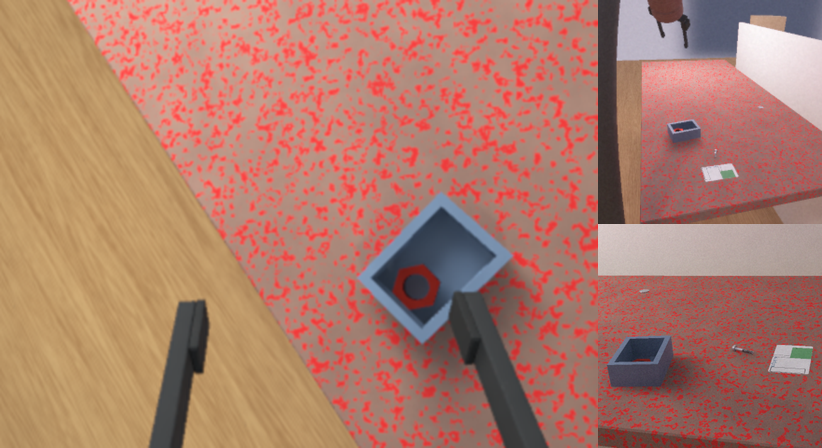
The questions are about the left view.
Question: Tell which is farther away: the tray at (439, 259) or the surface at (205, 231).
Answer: The surface at (205, 231) is the farther one.

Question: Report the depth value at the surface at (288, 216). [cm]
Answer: Approximately 45.9 centimetres.

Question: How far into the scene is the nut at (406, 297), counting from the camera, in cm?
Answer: Roughly 40.4 centimetres from the viewpoint.

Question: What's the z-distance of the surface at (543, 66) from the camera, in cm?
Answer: Estimated at 41.0 centimetres.

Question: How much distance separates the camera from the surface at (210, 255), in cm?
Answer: Close to 128.9 centimetres.

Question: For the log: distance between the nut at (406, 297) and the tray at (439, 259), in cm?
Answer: Somewhere around 4.3 centimetres.

